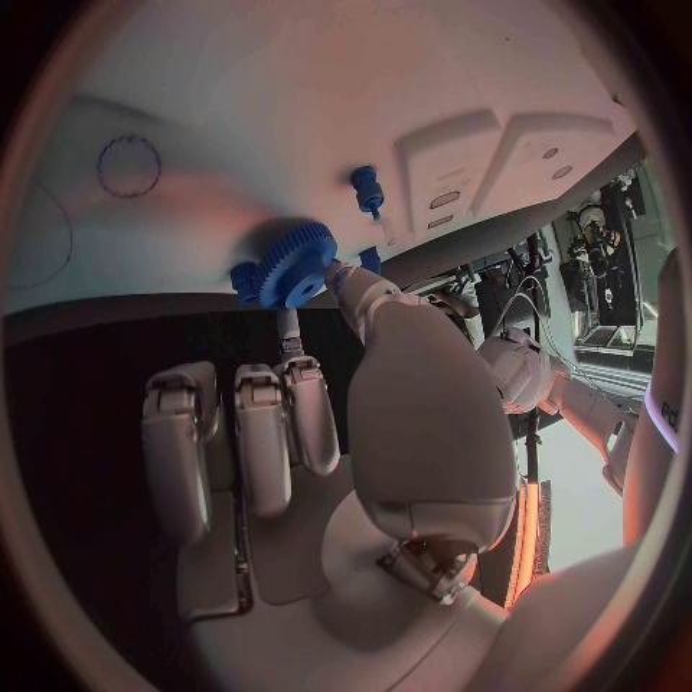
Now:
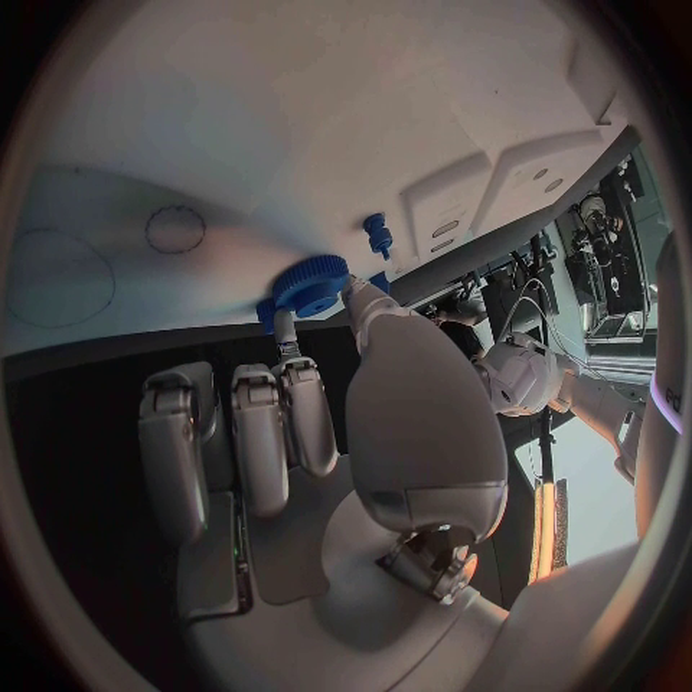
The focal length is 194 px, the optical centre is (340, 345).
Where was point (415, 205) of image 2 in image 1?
[413, 159]
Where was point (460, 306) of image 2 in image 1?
[453, 299]
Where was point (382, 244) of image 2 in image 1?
[372, 200]
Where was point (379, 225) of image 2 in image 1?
[369, 179]
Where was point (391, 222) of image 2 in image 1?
[383, 180]
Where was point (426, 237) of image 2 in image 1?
[423, 206]
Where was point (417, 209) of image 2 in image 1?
[414, 166]
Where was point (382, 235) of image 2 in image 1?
[372, 190]
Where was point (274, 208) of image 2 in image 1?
[242, 142]
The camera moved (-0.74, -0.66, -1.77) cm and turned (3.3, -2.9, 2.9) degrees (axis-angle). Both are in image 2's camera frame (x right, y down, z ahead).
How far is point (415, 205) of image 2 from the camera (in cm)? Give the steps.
In image 1: (413, 159)
Lens distortion: too large to triangulate
Depth ≈ 9.4 cm
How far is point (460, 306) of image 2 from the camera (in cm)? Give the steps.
In image 1: (453, 299)
Lens distortion: too large to triangulate
Depth ≈ 149.1 cm
